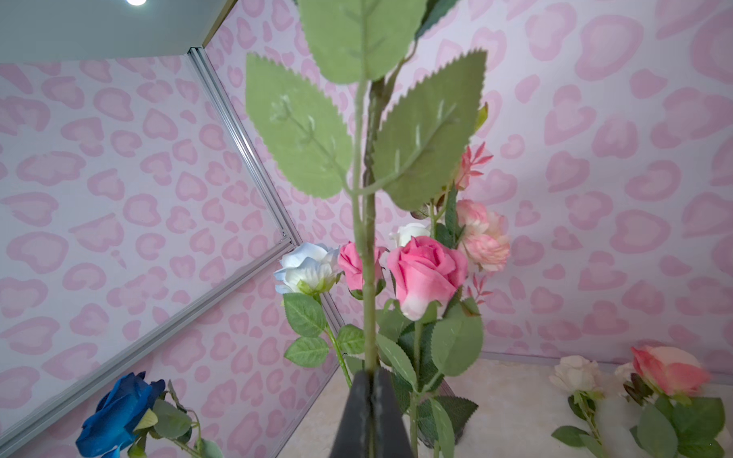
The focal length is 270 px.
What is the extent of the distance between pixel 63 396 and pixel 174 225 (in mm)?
343

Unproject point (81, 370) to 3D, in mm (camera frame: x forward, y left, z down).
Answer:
(510, 539, 249)

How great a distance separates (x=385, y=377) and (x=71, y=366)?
0.718 metres

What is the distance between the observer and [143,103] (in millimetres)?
650

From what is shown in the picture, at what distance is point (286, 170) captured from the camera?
0.082m

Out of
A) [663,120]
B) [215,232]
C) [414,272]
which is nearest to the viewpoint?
[414,272]

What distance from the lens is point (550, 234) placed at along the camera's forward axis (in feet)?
1.617

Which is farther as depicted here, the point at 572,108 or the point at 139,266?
the point at 139,266

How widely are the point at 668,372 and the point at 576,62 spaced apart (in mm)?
432

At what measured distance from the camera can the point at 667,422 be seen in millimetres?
352

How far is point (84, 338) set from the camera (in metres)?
0.520

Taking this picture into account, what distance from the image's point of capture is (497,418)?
51.2 cm

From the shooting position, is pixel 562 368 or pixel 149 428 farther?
pixel 562 368

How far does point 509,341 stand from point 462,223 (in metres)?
0.537

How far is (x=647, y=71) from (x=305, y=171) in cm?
50.7

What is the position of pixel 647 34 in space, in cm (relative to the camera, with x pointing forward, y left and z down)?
(34.2, -35.6, -23.2)

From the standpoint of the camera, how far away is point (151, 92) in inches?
26.28

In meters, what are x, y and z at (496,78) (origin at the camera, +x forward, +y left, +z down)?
(0.445, -0.214, -0.232)

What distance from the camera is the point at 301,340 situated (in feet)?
1.031

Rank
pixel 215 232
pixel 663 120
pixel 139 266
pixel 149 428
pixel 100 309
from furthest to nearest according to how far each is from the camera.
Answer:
1. pixel 215 232
2. pixel 139 266
3. pixel 100 309
4. pixel 663 120
5. pixel 149 428

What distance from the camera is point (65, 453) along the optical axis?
18.87 inches

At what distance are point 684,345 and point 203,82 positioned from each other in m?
1.179

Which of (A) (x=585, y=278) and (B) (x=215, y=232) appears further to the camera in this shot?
(B) (x=215, y=232)
